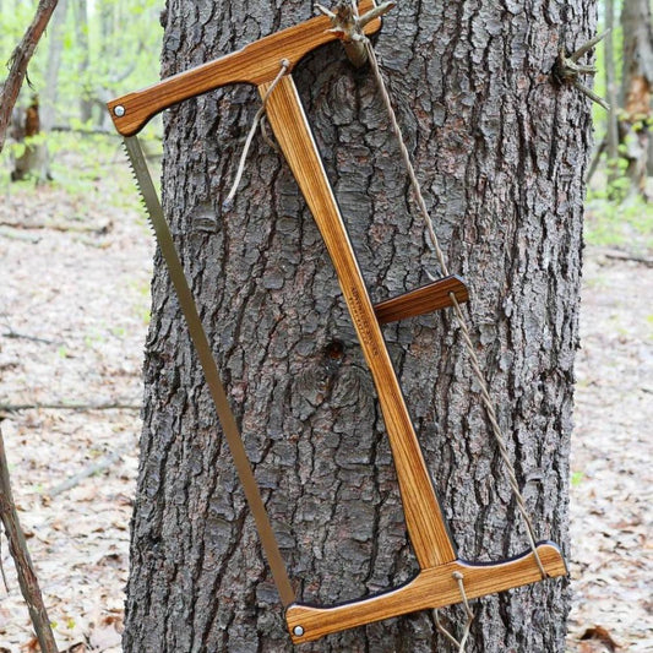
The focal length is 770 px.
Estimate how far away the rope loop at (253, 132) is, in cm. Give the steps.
Edges: (285, 59), (227, 210)
Actual size ≈ 35.1 cm
Size in the image = √((285 − 227)² + (210 − 59)²) = 162 px
Distance = focal length × actual size / size in the image = 770 × 35.1 / 162 = 166.8 cm
